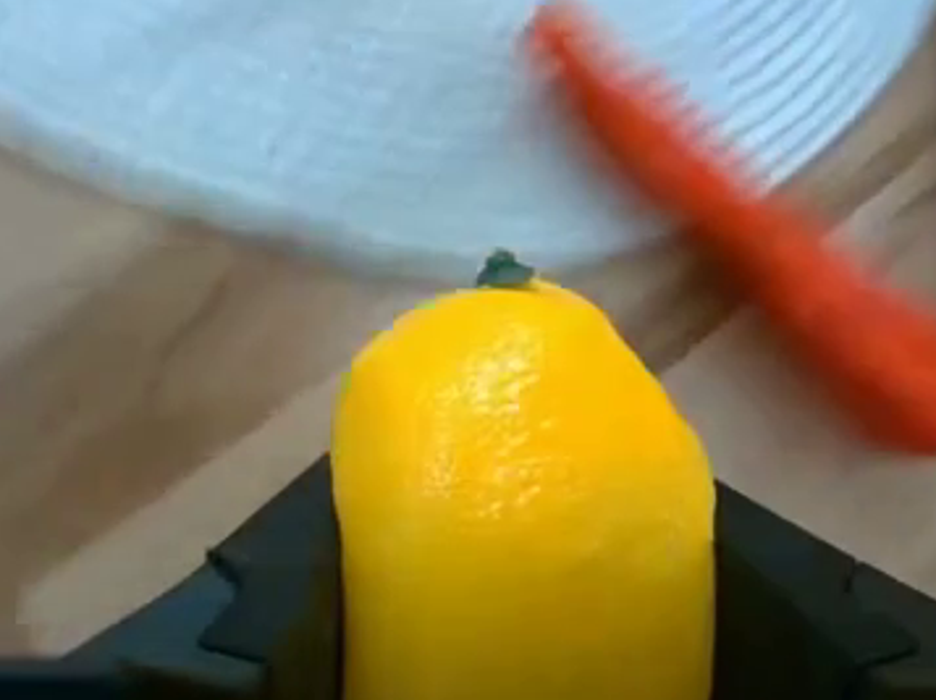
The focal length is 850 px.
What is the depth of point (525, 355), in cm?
8.7
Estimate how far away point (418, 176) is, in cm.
17.6
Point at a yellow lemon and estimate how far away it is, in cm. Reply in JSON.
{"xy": [520, 557], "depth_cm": 7.6}
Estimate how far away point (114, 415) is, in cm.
15.2
